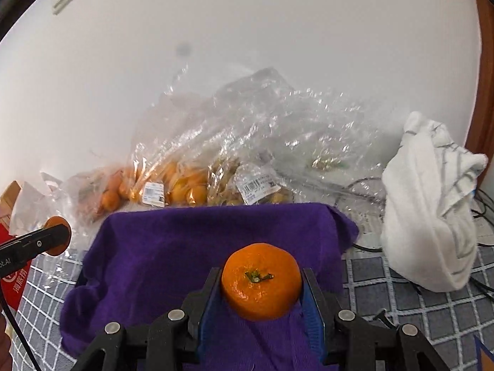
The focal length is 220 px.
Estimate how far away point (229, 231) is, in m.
0.268
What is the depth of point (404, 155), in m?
0.215
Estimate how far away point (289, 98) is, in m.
0.270
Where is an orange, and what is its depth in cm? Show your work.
Position in the image: (261, 280)
Edges: (221, 286), (301, 277)
Size in pixels = √((301 − 221)² + (286 − 277)²) = 81 px
Actual size ≈ 3.9 cm
Distance = focal length × actual size / size in pixels = 220 × 3.9 / 81 = 10.6 cm
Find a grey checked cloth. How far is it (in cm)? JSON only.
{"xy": [365, 270], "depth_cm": 21.5}
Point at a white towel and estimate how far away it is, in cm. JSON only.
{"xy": [428, 238], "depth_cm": 16.1}
